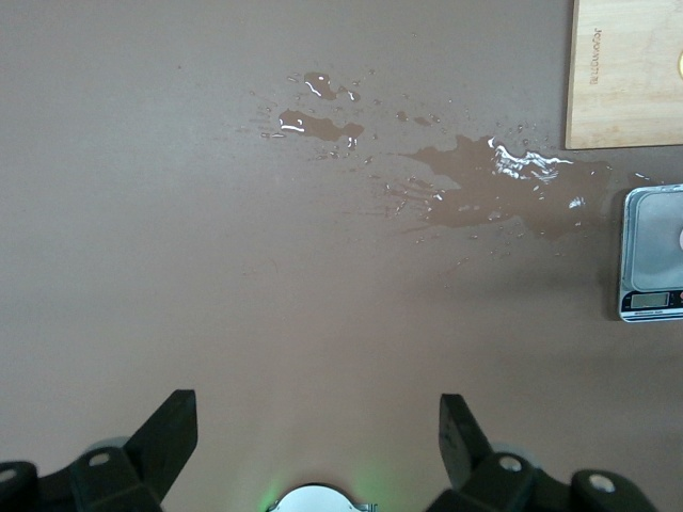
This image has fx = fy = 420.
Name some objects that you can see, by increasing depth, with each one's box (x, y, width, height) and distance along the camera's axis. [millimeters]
1. wooden cutting board: [566, 0, 117, 149]; 562 mm
2. silver digital scale: [619, 185, 64, 137]; 591 mm

